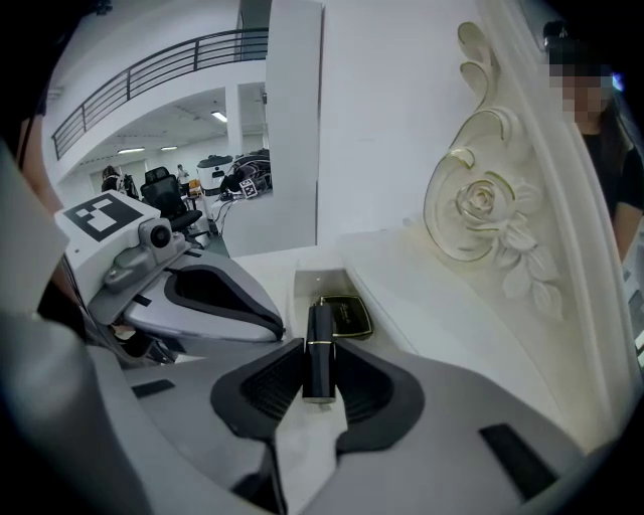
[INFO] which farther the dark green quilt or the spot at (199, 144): No dark green quilt visible.
[INFO] the black lipstick distance to camera (centimeters): 10.3
[INFO] dark compact (x, y): (348, 314)
[INFO] pixel of the small drawer: (316, 280)
